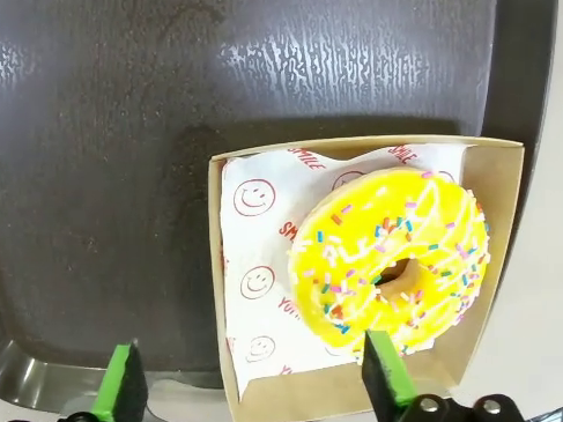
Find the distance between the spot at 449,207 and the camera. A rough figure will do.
0.16 m
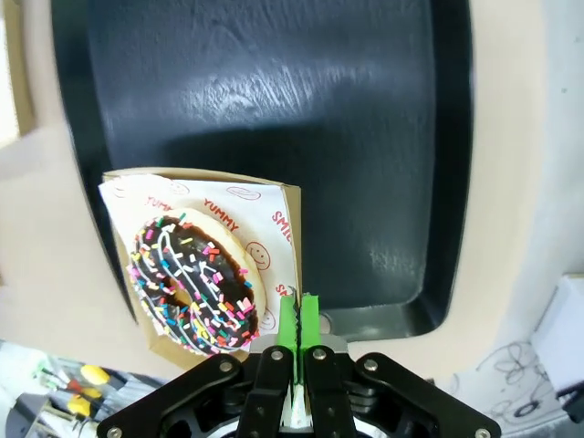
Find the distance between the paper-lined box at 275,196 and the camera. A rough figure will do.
0.14 m
